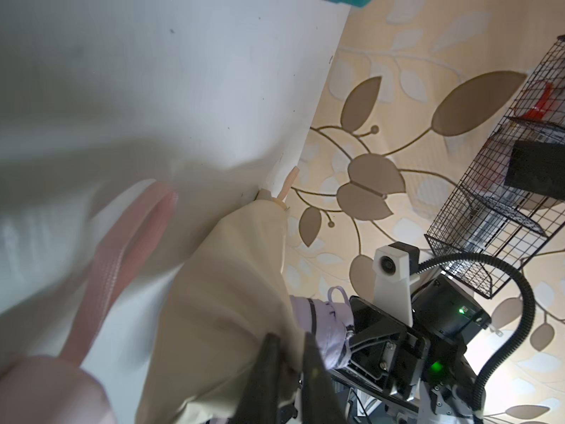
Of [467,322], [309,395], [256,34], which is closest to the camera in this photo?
[309,395]

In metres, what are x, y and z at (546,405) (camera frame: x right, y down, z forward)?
(0.716, 0.490, 0.615)

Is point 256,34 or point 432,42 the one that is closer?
point 256,34

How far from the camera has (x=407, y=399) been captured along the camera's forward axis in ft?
0.864

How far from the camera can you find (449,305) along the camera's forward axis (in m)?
0.308

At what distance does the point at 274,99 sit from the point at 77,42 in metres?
0.156

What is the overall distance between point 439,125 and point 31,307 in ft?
1.876

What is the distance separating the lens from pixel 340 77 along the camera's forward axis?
471mm

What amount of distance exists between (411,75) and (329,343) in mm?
463

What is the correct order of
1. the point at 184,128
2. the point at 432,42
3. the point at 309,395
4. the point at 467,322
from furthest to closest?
1. the point at 432,42
2. the point at 467,322
3. the point at 184,128
4. the point at 309,395

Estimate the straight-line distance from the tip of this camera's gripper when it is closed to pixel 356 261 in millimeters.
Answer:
563

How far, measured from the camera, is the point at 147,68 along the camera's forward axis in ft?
0.239

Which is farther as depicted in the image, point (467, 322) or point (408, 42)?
point (408, 42)

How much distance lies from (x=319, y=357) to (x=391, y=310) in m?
0.262

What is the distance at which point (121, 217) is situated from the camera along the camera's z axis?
8.7cm

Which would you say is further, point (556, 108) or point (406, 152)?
point (406, 152)

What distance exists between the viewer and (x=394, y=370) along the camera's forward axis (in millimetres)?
271

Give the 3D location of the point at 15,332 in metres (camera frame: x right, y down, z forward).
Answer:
(-0.076, 0.032, 0.070)

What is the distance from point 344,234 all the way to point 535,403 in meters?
0.690

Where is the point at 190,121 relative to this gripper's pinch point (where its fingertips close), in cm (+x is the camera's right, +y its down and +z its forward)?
(-4.3, -8.6, 0.7)

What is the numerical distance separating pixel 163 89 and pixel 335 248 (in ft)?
1.922

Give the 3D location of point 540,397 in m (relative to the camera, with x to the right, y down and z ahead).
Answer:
(0.697, 0.467, 0.612)

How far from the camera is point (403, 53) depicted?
43.0cm

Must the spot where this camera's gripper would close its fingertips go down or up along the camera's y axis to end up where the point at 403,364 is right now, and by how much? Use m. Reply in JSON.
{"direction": "down", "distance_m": 0.115}

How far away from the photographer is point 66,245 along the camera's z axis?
0.239ft

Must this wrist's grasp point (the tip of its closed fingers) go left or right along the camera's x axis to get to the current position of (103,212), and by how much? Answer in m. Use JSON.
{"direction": "left", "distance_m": 0.063}

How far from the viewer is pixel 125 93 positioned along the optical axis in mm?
69
